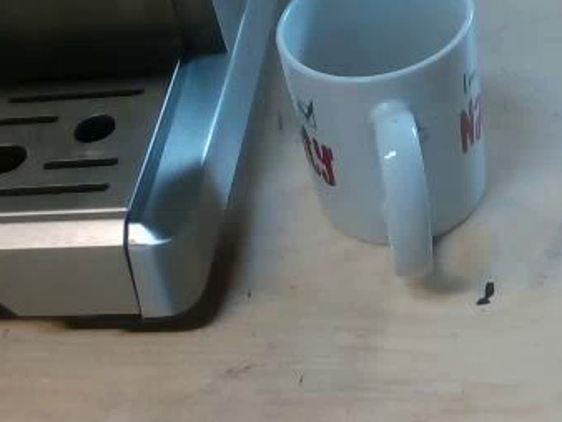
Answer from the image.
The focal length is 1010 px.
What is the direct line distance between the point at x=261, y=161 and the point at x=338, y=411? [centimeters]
16.0 centimeters.
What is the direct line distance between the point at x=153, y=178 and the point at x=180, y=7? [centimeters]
9.7 centimeters.
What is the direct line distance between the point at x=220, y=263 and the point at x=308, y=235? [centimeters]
4.3 centimeters.
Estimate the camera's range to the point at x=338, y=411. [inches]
15.7 inches.
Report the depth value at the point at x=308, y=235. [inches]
18.6 inches.
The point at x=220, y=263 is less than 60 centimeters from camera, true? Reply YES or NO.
YES.
